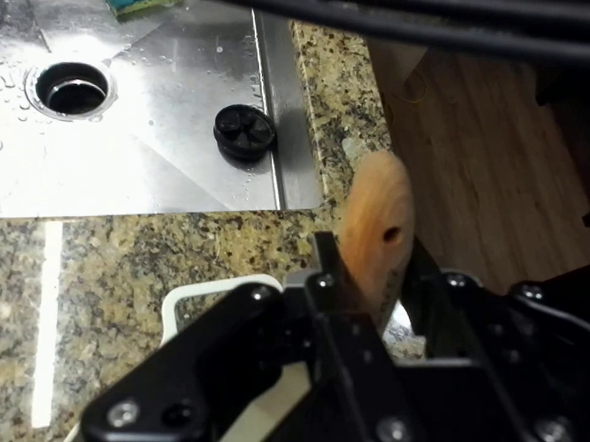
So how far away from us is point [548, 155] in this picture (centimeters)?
177.4 centimeters.
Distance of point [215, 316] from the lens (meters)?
0.110 meters.
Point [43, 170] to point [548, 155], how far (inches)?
70.5 inches.
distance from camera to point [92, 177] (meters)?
0.573 meters.
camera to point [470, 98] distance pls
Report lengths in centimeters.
179.9 centimeters.
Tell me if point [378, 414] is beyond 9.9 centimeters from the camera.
Nope.
